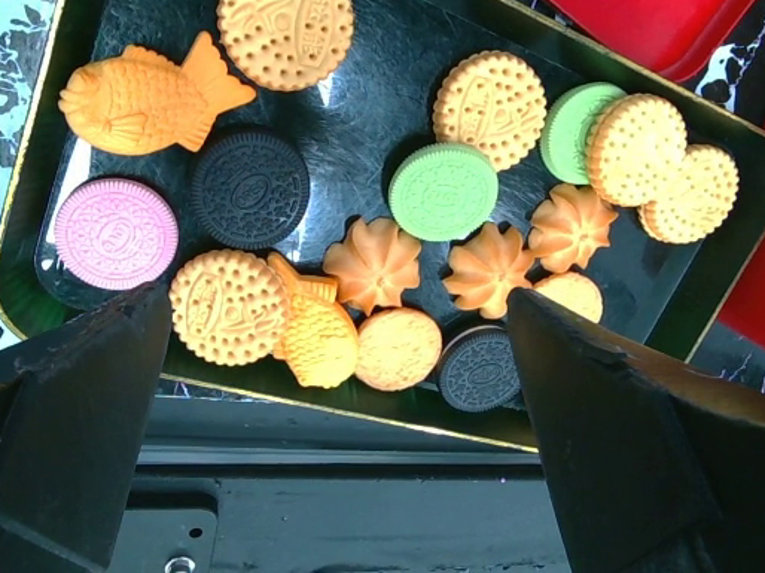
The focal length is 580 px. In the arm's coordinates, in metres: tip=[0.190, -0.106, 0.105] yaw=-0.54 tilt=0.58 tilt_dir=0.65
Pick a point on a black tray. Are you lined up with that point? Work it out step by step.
Black tray: at (384, 67)
Going straight down, the gripper lands at: (295, 205)
Gap right in the picture ≈ 0.038 m
Gap up in the picture ≈ 0.050 m
Picture right, in the arm's axes = (cos(yaw), sin(yaw)) = (cos(-0.54), sin(-0.54)) = (0.858, -0.514)
Picture up, in the arm's axes = (-sin(yaw), cos(yaw)) = (0.514, 0.858)
Move = gap right × picture right + gap up × picture up = 0.038 × (0.858, -0.514) + 0.050 × (0.514, 0.858) = (0.058, 0.023) m
New position = tip + move = (0.190, -0.106) + (0.058, 0.023) = (0.248, -0.083) m
Distance to move = √(0.058² + 0.023²) = 0.062 m
Lined up (within 0.02 m)? 0.062 ≥ 0.02, so no
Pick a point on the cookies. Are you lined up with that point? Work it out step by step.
Cookies: at (444, 189)
Going straight down, the gripper lands at: (295, 205)
Gap right in the picture ≈ 0.058 m
Gap up in the picture ≈ 0.004 m
Picture right, in the arm's axes = (cos(yaw), sin(yaw)) = (cos(-0.54), sin(-0.54)) = (0.858, -0.514)
Picture up, in the arm's axes = (-sin(yaw), cos(yaw)) = (0.514, 0.858)
Move = gap right × picture right + gap up × picture up = 0.058 × (0.858, -0.514) + 0.004 × (0.514, 0.858) = (0.052, -0.026) m
New position = tip + move = (0.190, -0.106) + (0.052, -0.026) = (0.242, -0.132) m
Distance to move = √(0.052² + (-0.026)²) = 0.058 m
Lined up (within 0.02 m)? 0.058 ≥ 0.02, so no
